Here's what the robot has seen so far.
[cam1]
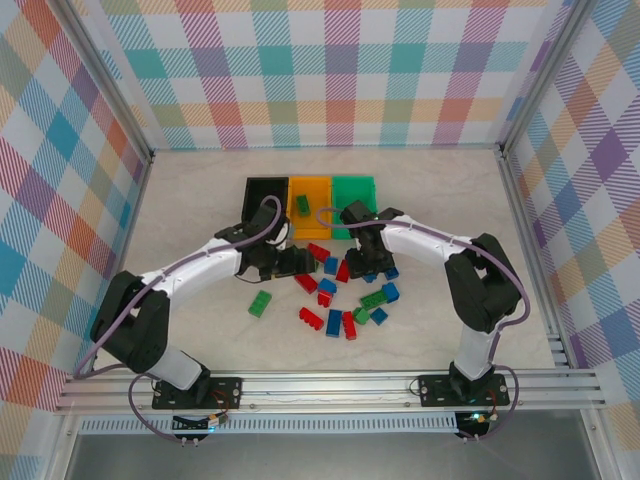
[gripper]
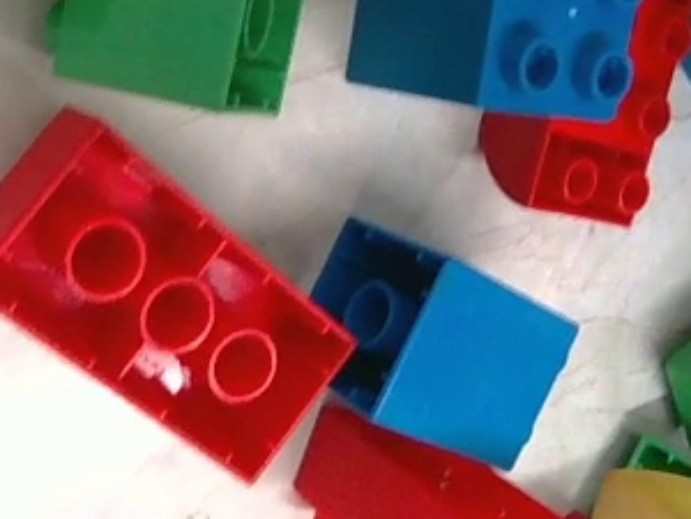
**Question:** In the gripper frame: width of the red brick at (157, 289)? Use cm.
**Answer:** 3.1 cm

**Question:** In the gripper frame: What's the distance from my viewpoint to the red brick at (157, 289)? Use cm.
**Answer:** 14.3 cm

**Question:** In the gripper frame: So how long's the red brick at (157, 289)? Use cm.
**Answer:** 6.5 cm

